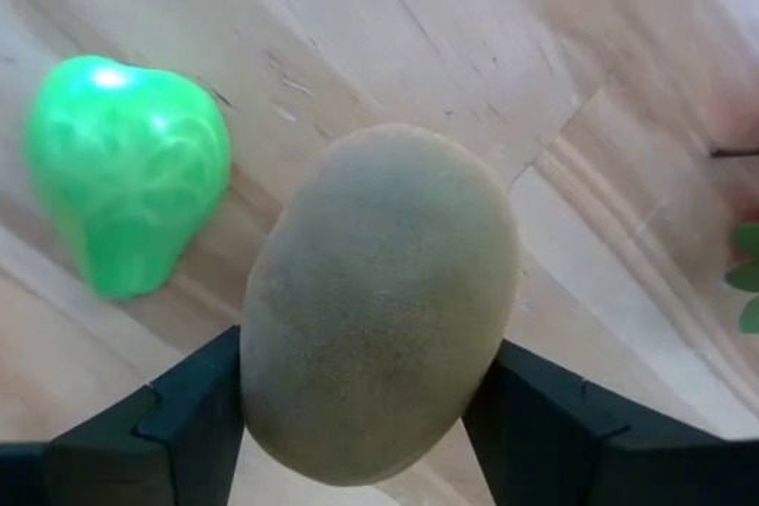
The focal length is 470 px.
Q1. the green fruit @ [385, 275] broader than 7 centimetres
Return a boolean.
A1. false

Q2. how big is the green fruit @ [385, 275] lengthwise
A2. 6.5 centimetres

